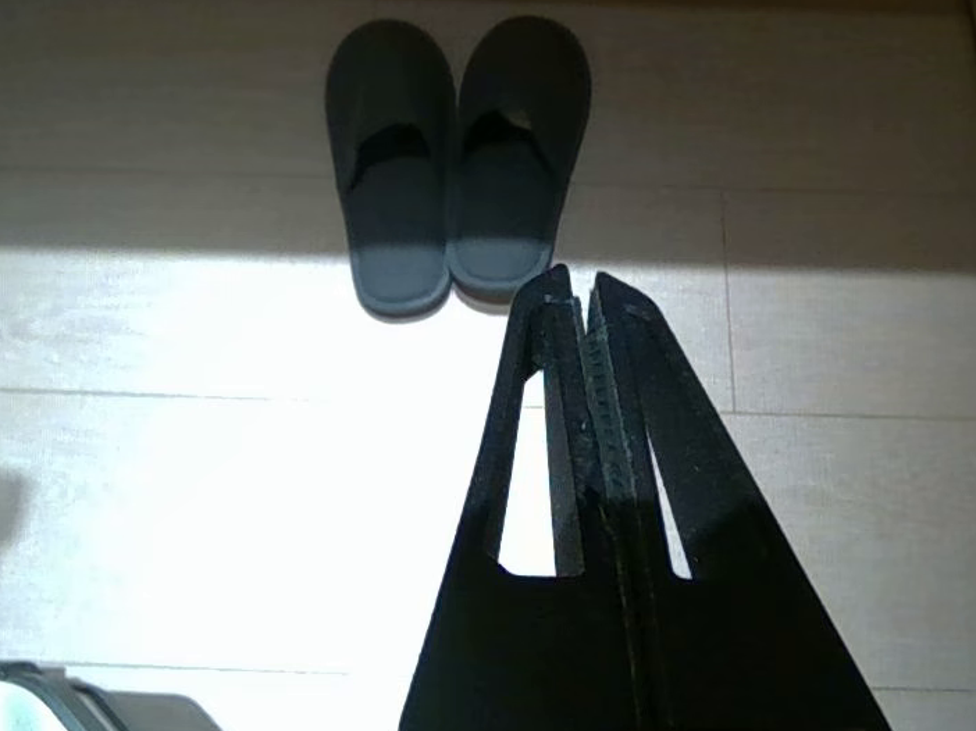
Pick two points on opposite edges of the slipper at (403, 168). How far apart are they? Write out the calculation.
Physical size: about 9.1 cm
Edge pixels: (335, 168), (446, 168)
Size in pixels = 446 - 335 = 111 px
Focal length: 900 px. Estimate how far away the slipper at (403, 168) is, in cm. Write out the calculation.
Depth = focal length * physical size / size in pixels = 900 * 9.1 / 111 = 73.8 cm
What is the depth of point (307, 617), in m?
0.639
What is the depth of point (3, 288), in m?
0.724
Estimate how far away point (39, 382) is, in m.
0.696
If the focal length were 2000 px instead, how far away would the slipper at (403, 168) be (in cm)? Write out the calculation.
Depth = focal length * physical size / size in pixels = 2000 * 9.1 / 111 = 164.0 cm
